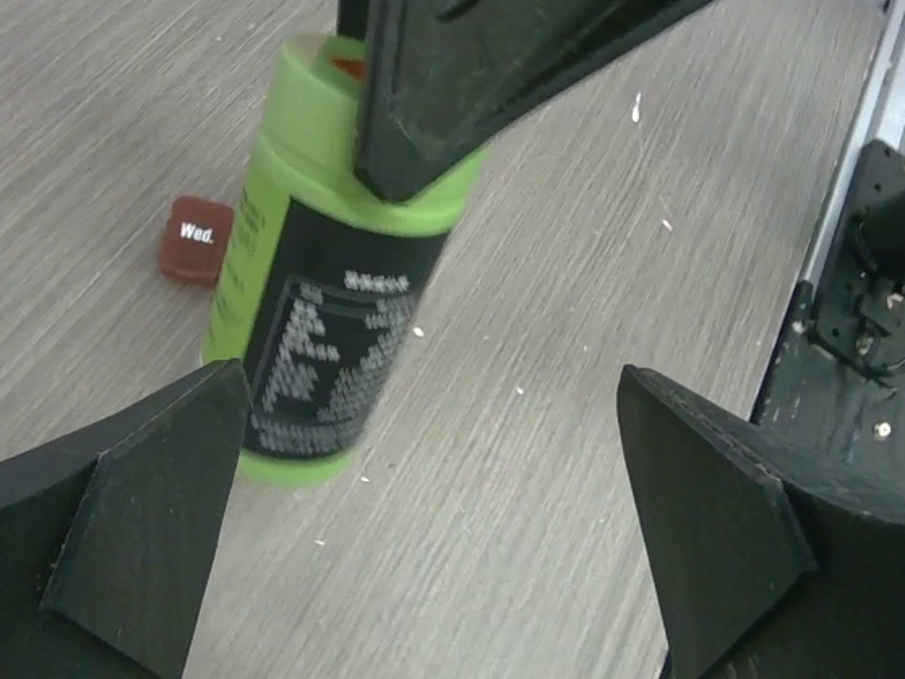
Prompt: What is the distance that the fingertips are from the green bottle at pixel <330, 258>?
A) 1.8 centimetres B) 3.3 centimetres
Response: B

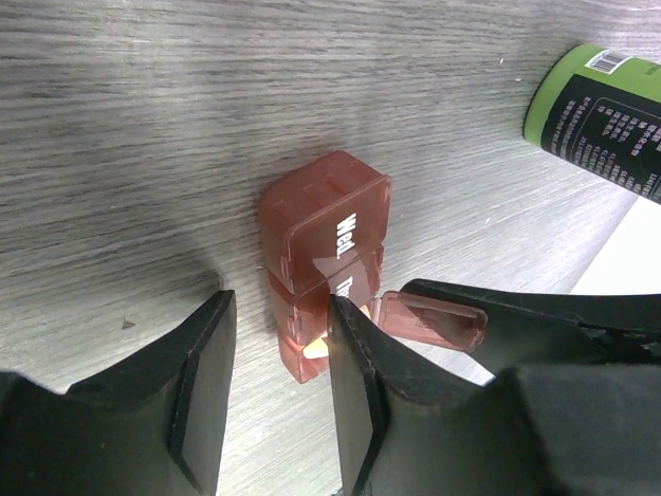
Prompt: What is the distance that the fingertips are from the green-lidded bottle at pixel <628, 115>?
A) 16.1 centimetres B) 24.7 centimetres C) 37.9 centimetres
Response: A

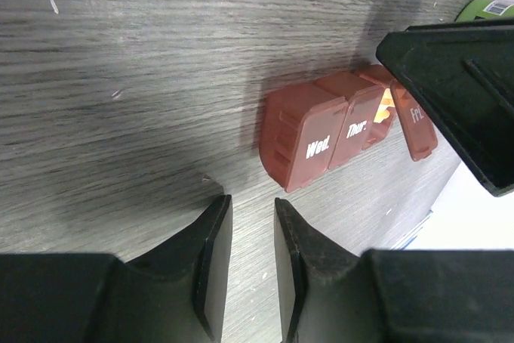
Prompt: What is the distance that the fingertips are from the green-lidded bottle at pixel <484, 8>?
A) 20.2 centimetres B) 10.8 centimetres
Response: A

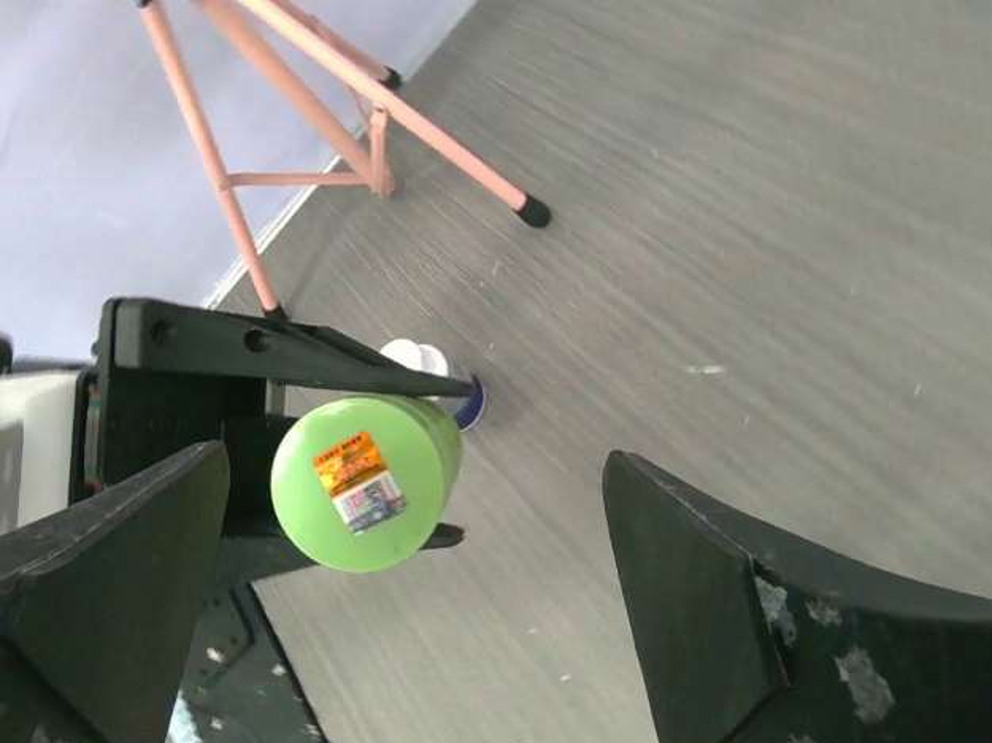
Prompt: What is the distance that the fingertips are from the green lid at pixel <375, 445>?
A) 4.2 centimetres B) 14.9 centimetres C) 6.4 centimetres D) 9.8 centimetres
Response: A

